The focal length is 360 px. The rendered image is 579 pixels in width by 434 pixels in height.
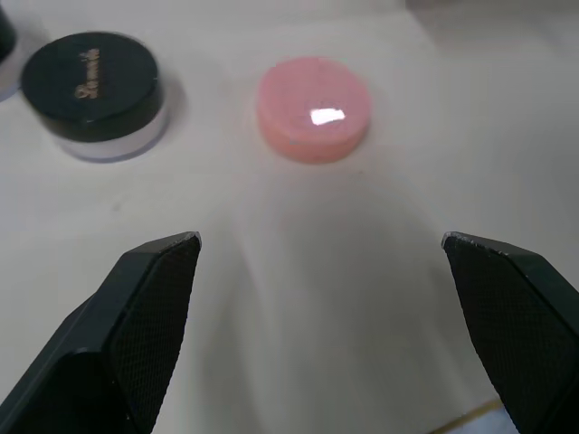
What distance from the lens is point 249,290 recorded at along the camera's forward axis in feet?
0.503

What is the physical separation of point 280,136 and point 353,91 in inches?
1.82

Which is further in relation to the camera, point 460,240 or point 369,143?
point 369,143

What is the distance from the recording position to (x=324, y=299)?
0.154 meters

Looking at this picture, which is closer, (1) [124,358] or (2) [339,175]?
(1) [124,358]

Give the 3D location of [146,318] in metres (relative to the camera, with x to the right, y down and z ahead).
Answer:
(-0.027, 0.019, 0.065)

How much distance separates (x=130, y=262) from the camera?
0.071 metres

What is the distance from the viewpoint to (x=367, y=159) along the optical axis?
0.191m

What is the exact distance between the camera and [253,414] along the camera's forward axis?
0.130 m

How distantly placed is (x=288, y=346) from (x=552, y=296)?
0.102 meters

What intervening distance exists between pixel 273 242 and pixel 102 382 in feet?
0.368

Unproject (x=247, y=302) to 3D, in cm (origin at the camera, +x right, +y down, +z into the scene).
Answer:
(-1.8, 3.7, 15.1)

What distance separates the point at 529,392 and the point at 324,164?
0.452 ft

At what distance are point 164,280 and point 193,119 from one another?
13.3cm

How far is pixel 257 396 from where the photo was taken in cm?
13.4

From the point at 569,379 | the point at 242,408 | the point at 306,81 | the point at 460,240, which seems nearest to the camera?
the point at 569,379

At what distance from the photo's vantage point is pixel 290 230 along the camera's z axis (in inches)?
6.63

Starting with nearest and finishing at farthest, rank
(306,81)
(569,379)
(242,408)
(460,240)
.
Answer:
(569,379) → (460,240) → (242,408) → (306,81)

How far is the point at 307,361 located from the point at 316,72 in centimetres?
13.9

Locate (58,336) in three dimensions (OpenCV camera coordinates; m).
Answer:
(-0.038, 0.020, 0.057)

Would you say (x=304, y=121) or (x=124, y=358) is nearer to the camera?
(x=124, y=358)

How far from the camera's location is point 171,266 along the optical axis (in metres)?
0.079

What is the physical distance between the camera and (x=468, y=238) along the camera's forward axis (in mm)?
93
